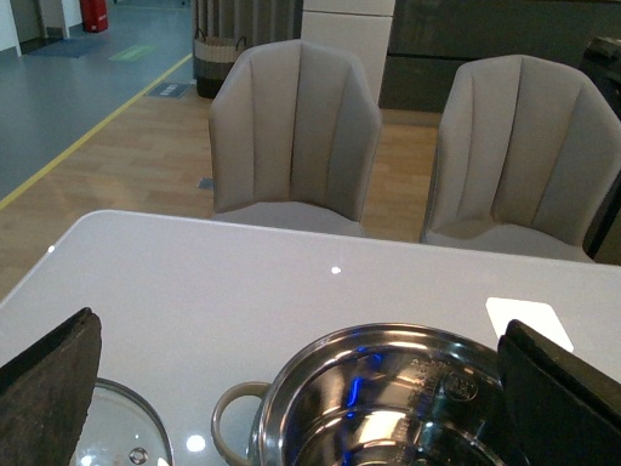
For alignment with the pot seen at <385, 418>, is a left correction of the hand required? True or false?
false
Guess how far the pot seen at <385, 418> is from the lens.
roughly 0.421 m
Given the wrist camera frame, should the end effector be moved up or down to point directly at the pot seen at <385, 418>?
down
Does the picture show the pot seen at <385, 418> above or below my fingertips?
below
